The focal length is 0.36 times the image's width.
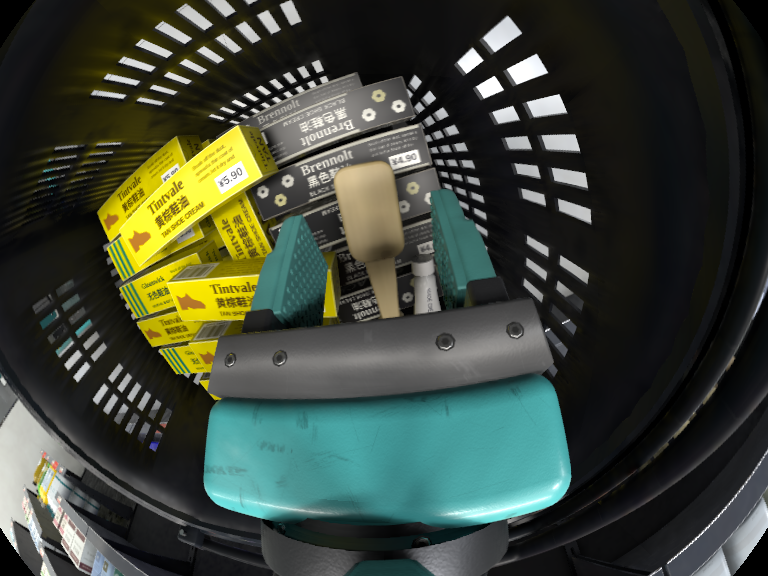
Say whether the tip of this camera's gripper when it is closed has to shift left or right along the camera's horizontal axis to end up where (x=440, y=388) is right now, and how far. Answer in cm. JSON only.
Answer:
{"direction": "right", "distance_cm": 1.8}

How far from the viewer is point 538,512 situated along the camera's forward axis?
0.441 ft

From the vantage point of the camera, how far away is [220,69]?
109 millimetres

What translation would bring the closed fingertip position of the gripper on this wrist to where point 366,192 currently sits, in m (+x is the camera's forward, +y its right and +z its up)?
(0.041, -0.006, 0.035)

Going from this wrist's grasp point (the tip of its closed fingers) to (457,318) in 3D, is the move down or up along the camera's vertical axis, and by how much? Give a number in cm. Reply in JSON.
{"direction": "down", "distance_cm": 3.4}

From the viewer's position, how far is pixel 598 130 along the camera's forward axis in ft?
0.224

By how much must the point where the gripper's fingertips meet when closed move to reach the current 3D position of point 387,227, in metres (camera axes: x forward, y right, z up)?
(0.054, 0.008, 0.014)

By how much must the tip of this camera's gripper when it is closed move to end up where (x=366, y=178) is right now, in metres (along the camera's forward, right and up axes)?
(0.037, -0.006, 0.043)

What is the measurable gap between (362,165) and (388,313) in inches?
4.49

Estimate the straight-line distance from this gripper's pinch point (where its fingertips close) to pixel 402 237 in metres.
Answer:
0.062

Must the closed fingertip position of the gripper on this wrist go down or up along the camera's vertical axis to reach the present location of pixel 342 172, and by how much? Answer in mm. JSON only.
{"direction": "up", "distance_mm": 47}

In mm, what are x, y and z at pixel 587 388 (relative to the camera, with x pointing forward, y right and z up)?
(122, 120, -59)

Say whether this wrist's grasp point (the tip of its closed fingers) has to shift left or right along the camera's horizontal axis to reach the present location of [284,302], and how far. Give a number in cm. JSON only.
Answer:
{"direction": "left", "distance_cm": 2.9}

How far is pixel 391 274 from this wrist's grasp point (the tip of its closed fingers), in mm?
74

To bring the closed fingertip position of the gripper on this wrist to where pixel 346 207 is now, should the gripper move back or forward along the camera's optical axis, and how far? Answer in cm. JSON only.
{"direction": "forward", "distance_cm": 4.5}

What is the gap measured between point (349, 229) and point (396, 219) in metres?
0.033

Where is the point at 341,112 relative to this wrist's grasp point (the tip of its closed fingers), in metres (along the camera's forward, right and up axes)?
(0.037, -0.025, 0.098)

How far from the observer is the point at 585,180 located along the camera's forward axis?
0.377m

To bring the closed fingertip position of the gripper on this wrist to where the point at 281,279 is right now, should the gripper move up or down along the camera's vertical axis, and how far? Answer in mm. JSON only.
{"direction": "down", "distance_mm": 24}

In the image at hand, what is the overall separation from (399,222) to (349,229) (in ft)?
0.112
